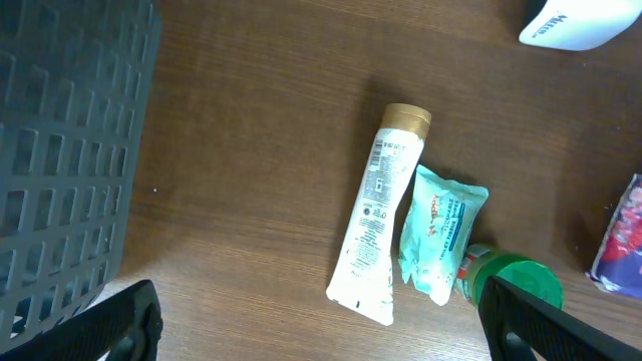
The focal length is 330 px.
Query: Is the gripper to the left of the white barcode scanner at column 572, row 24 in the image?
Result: yes
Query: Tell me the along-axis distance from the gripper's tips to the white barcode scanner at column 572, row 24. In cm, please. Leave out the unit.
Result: 28.6
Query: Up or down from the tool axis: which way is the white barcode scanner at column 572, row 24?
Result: up
